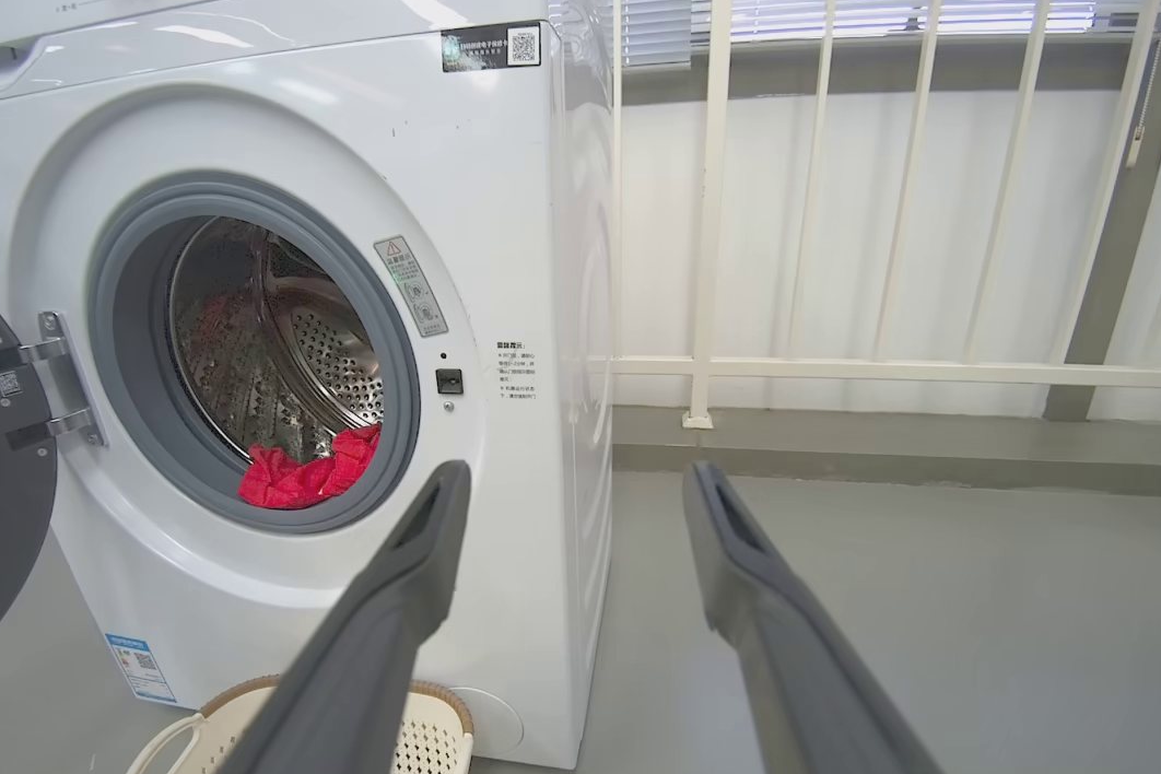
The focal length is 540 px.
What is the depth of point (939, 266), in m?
1.198
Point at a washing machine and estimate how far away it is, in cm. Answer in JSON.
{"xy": [266, 191], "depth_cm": 41.6}
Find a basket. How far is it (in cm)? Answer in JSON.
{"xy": [431, 747], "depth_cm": 57.1}
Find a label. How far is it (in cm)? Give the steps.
Location: (391, 249)
Opposite edges: (387, 239), (437, 333)
Span in pixels = √((437 − 387)² + (333 − 239)²) = 106 px
Real span ≈ 8.1 cm
Distance = focal length × real span / span in pixels = 540 × 8.1 / 106 = 41.3 cm
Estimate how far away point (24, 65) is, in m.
0.393
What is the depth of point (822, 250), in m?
1.271
